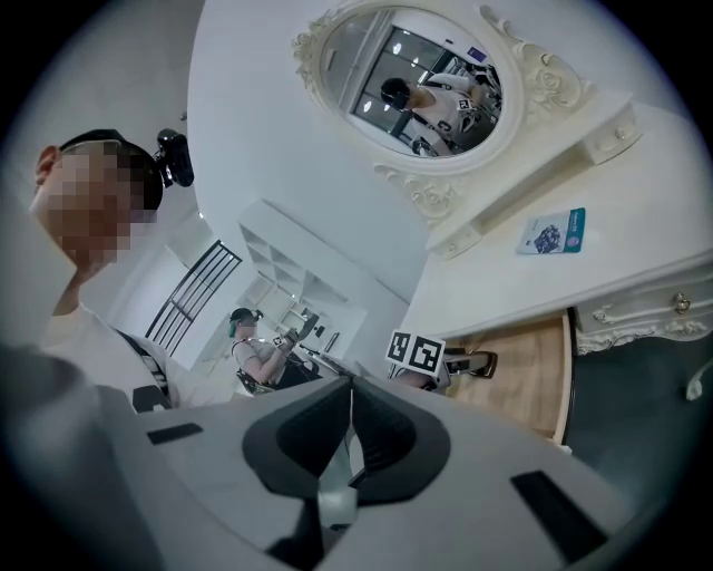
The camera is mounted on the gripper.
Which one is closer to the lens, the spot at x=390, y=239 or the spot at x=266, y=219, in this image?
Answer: the spot at x=390, y=239
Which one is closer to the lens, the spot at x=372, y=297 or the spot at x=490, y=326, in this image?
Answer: the spot at x=490, y=326
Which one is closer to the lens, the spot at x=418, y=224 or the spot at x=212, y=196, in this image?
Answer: the spot at x=418, y=224
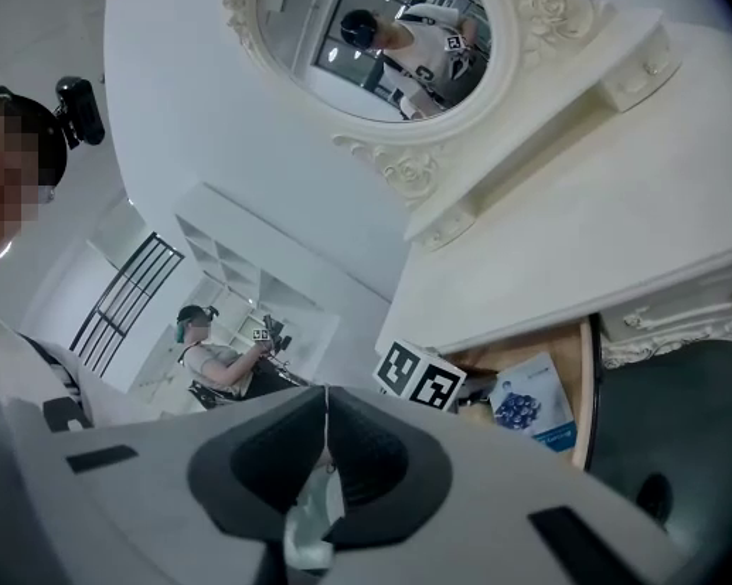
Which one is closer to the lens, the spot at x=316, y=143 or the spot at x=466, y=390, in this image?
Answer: the spot at x=466, y=390
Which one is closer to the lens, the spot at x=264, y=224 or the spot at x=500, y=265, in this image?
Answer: the spot at x=500, y=265
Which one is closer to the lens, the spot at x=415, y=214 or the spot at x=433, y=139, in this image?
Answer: the spot at x=433, y=139
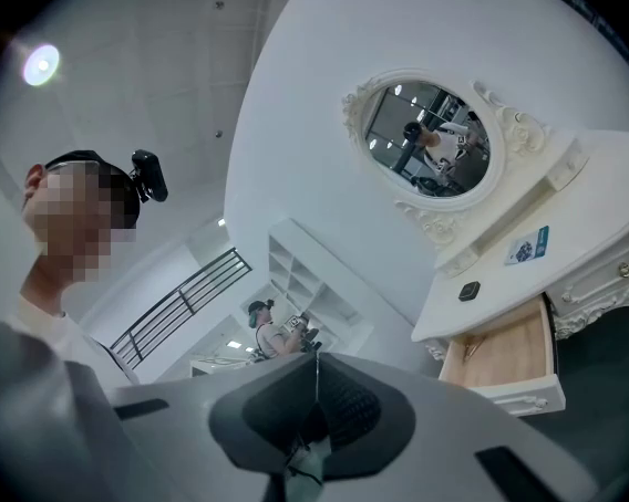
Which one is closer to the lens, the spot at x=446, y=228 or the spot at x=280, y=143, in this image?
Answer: the spot at x=446, y=228
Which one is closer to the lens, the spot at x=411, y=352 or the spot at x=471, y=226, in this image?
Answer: the spot at x=471, y=226
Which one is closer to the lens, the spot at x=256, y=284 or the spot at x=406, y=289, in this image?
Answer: the spot at x=406, y=289
